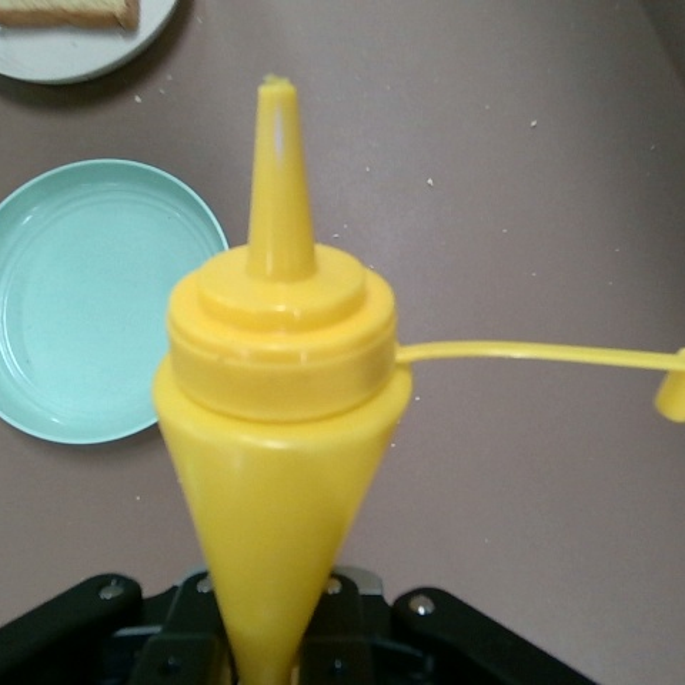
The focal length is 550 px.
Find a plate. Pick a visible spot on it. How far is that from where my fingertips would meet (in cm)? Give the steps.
Where the fingertips would meet: at (298, 545), depth ~ 16.4 cm
Plate: at (69, 271), depth ~ 39.9 cm
Ahead = object depth - fingertip depth = 39.9 - 16.4 = 23.5 cm
Right of the fingertips ~ -18.2 cm
Down from the fingertips ~ -11.3 cm
Distance = sqrt(ahead**2 + right**2 + down**2) = sqrt(23.5**2 + (-18.2)**2 + (-11.3)**2) = 31.8 cm
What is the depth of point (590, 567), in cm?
34.5
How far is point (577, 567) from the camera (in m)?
0.345
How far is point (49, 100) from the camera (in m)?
0.431
